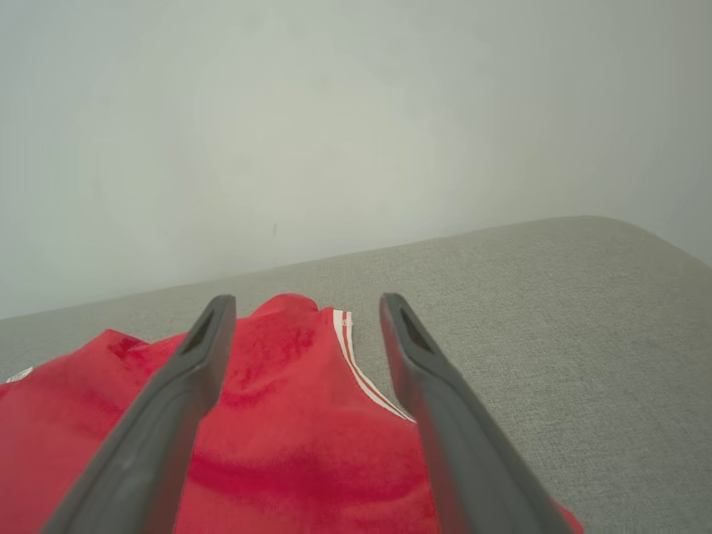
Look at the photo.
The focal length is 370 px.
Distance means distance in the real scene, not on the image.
<question>How long would a straight line from point (489, 387) to point (458, 325) be? Roughly is fine.</question>
<answer>Straight line: 6 centimetres.</answer>
<question>How far does point (458, 325) lie from the point of view of this shot? Roughly is fine.</question>
<answer>About 29 centimetres from the camera.</answer>
<question>Distance of point (167, 184) from the lens? Roughly is fine.</question>
<answer>Estimated at 52 centimetres.</answer>
